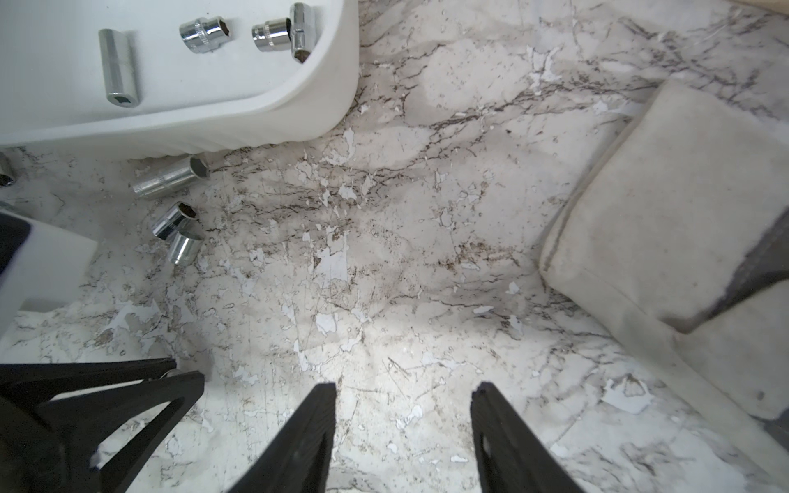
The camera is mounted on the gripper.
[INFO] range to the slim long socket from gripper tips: 0.29m
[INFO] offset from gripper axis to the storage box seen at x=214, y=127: left 0.09m, then up 0.07m
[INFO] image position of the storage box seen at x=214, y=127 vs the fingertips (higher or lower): higher
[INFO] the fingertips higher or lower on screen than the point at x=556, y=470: higher
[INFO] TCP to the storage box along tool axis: 0.09m
